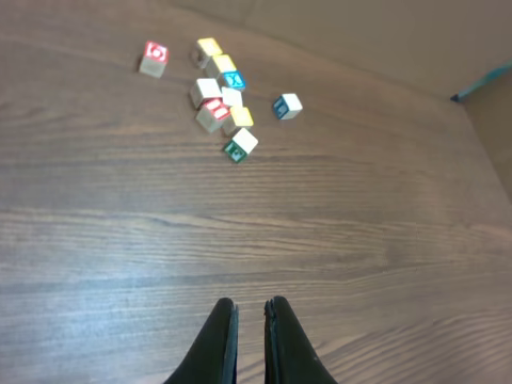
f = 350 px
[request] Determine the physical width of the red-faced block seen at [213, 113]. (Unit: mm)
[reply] 35 mm
